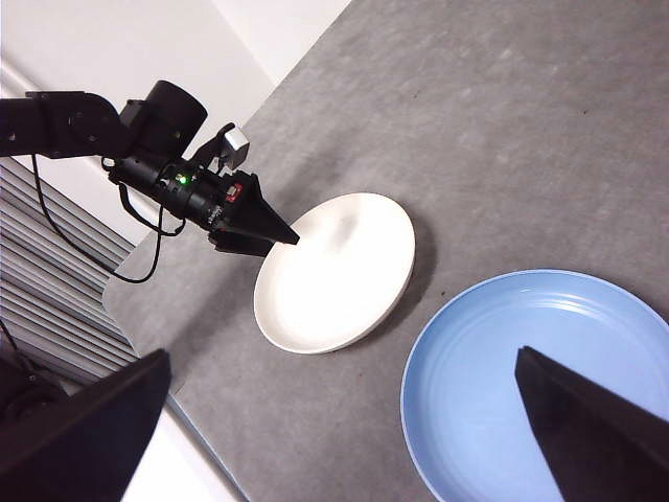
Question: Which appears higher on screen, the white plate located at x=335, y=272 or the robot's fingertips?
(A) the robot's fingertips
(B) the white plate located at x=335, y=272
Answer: B

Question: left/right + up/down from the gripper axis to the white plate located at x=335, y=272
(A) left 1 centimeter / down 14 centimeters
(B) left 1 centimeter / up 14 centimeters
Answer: A

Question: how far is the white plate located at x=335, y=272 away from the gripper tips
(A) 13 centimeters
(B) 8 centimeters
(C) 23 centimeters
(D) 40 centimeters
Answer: D

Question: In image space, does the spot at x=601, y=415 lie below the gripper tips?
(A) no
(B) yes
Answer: B

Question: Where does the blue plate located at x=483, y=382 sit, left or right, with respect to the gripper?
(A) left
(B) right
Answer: B

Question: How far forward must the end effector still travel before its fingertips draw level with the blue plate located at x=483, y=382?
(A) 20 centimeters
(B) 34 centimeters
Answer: A

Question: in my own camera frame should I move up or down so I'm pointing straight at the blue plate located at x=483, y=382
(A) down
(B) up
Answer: A

